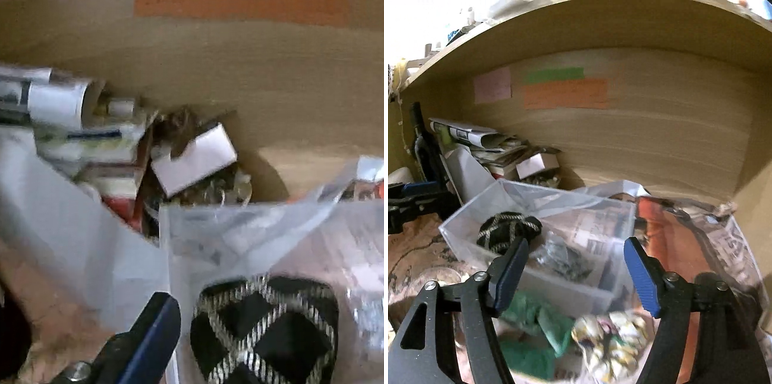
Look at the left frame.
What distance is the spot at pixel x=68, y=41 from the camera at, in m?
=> Somewhere near 0.334 metres.
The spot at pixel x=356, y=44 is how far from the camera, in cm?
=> Maybe 33.6 centimetres.
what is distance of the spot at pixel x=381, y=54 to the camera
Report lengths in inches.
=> Its depth is about 13.4 inches.
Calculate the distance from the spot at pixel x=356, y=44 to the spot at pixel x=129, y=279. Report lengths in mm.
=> About 324 millimetres apart.
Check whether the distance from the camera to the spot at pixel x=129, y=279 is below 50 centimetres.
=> yes
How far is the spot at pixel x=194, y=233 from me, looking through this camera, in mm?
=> Around 295 millimetres.
